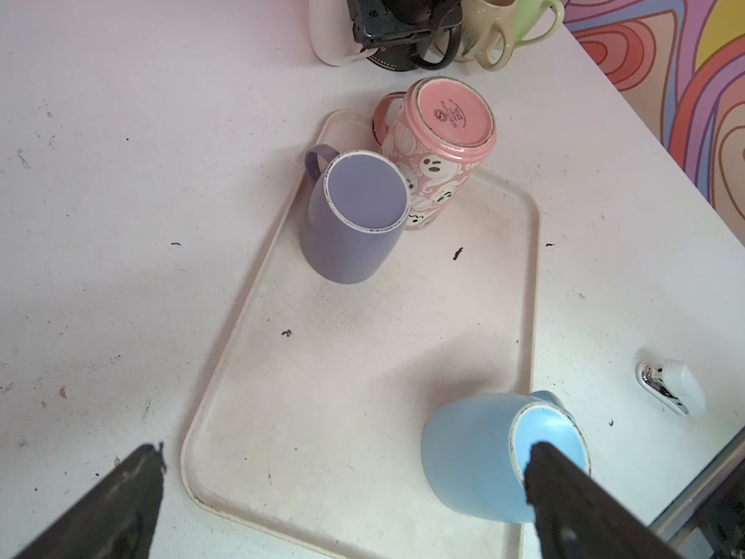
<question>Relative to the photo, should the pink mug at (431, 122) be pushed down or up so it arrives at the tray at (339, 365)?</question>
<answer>down</answer>
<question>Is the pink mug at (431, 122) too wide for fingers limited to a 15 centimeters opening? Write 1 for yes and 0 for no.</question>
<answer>0</answer>
